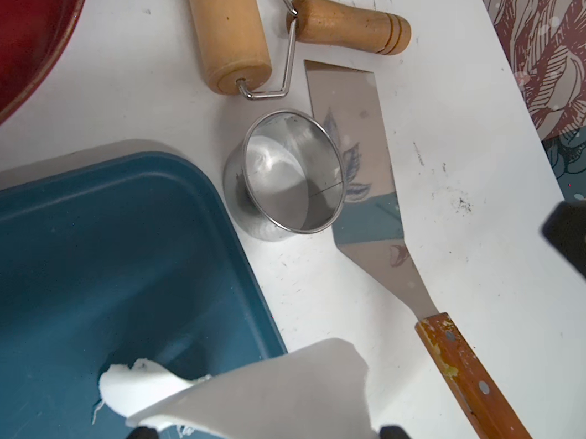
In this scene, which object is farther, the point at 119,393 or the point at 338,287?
the point at 338,287

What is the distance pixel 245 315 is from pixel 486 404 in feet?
0.461

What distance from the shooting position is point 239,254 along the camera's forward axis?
209 millimetres

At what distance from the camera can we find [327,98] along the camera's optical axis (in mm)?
288

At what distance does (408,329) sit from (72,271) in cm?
23.0

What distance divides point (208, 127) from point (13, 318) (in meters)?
0.137

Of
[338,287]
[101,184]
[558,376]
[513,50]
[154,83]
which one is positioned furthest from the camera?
[513,50]

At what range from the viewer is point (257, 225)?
0.720 ft

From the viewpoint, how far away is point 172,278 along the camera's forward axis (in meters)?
0.192

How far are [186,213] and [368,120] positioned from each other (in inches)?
6.80

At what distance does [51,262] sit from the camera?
165 millimetres

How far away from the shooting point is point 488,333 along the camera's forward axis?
0.337 meters

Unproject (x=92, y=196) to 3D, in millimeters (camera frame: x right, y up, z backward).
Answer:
(-100, 11, -180)

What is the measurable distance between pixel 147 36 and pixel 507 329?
1.211ft

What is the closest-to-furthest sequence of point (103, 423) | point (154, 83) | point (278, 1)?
point (103, 423) < point (154, 83) < point (278, 1)

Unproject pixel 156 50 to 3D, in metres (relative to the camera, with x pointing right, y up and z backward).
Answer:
(-0.082, 0.094, -0.220)

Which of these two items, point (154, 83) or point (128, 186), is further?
point (154, 83)

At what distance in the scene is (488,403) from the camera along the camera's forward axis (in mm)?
210

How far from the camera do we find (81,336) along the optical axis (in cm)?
16.5

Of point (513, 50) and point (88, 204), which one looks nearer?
point (88, 204)

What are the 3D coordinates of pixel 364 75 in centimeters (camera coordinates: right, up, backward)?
(5.8, 11.1, -31.6)

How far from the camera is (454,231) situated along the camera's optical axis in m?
0.339

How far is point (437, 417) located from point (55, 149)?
0.993 feet
